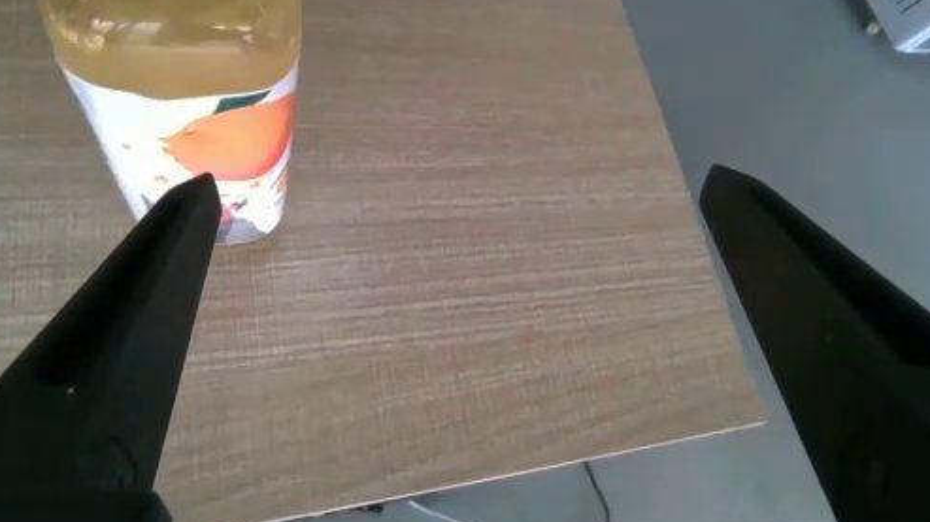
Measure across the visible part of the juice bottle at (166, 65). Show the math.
Actual size ~ 5.8 cm
Opposite edges: (59, 65), (297, 65)
Apparent size = 297 - 59 = 238 px
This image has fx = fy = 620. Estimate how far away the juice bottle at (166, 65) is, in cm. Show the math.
Distance = focal length * actual size / apparent size = 620 * 5.8 / 238 = 15.1 cm
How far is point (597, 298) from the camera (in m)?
0.313
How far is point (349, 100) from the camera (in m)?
0.315
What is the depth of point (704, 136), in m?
1.432
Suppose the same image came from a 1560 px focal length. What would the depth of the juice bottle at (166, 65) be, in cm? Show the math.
Distance = focal length * actual size / apparent size = 1560 * 5.8 / 238 = 38.0 cm
